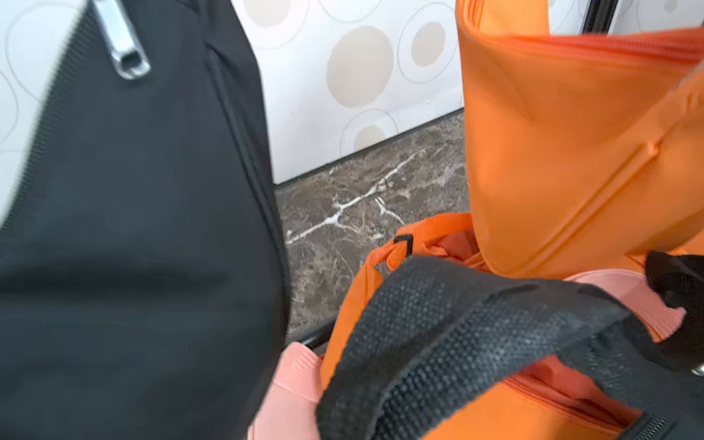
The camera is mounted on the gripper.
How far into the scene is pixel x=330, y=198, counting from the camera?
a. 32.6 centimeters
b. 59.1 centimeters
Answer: b. 59.1 centimeters
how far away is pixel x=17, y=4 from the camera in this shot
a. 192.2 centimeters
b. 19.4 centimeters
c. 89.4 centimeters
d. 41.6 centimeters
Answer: d. 41.6 centimeters
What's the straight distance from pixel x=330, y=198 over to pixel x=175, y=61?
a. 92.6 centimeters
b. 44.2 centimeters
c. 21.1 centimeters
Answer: b. 44.2 centimeters
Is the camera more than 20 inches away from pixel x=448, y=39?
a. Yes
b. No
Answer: a. Yes
